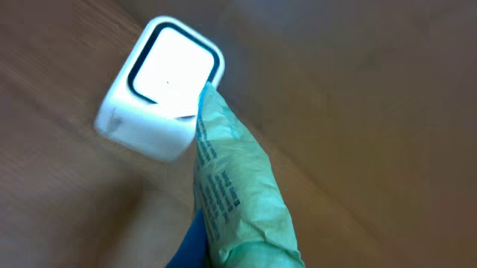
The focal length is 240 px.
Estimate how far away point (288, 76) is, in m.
0.303
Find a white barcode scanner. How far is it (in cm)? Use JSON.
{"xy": [146, 119], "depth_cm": 23.0}
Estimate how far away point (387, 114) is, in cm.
28.3
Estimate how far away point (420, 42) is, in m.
0.217
